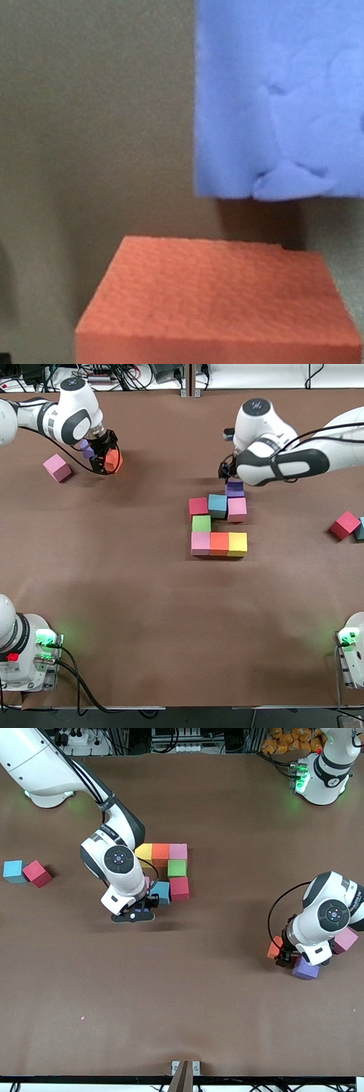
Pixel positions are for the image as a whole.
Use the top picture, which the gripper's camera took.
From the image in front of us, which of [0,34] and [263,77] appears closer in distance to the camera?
[263,77]

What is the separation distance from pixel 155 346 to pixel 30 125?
82mm

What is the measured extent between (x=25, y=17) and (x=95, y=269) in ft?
0.257

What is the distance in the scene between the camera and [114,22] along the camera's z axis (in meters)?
0.152

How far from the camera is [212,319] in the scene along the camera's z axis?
0.116 metres

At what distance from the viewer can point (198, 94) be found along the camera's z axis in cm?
9.6

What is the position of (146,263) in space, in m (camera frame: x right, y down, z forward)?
(-0.010, 0.022, 0.145)

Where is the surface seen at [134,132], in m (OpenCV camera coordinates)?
(-0.014, -0.015, 0.159)

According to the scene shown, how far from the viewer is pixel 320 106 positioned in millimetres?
95

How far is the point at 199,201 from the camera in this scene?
16.2 cm

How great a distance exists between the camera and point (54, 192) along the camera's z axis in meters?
0.164

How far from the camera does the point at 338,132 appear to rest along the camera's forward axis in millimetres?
96

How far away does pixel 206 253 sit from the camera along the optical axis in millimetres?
153

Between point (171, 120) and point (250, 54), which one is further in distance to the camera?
point (171, 120)

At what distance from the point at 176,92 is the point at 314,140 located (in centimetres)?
6.6

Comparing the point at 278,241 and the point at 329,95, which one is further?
the point at 278,241

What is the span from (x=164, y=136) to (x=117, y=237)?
0.035 metres

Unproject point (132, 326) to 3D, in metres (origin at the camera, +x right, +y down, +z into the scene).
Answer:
(-0.010, 0.030, 0.112)

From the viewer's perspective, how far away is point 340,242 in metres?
0.162

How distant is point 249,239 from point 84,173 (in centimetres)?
5.4

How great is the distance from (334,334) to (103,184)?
0.271 feet
